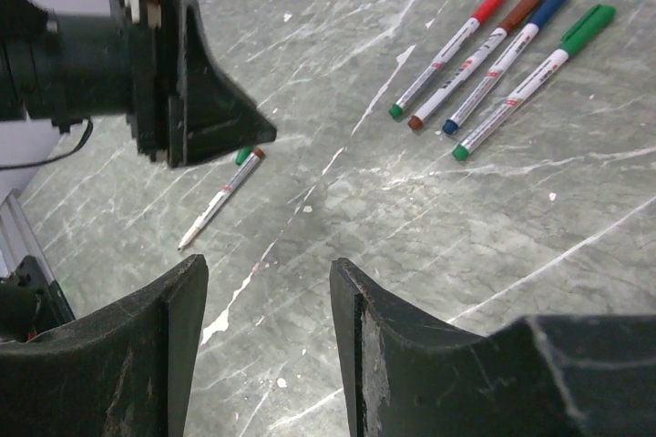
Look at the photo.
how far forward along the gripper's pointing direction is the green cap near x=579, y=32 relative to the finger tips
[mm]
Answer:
Around 191mm to go.
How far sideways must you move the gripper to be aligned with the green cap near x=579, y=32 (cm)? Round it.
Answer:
Just about 21cm right.
